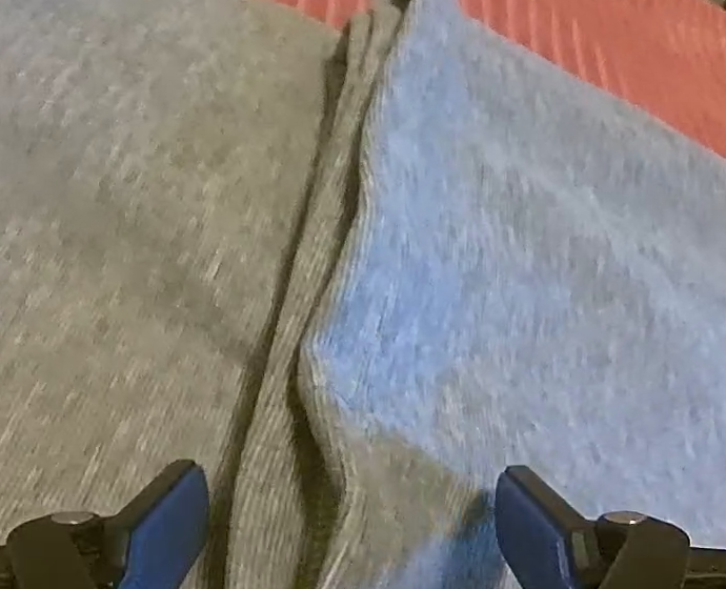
1. Where along the depth axis is point (296, 543), counting from the camera, in cm? A rough figure will do.
14
2. Quick check: how far is point (296, 543) from point (19, 134), in cm? A rough figure will do.
12
3. Now find how far point (447, 306) is from point (602, 555). I need it in cm. A rough figure will do.
9
